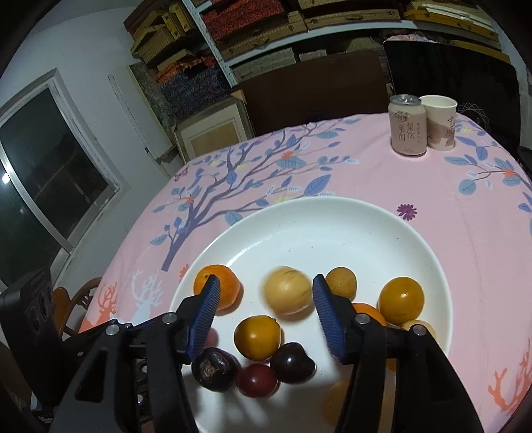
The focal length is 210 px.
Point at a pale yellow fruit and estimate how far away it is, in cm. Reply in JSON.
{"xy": [286, 294], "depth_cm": 14.6}
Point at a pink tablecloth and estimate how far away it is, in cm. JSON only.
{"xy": [365, 173], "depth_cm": 27.2}
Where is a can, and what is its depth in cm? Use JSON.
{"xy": [408, 125], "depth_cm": 22.2}
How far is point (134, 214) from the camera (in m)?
1.196
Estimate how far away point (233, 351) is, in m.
0.167
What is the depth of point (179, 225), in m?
0.374
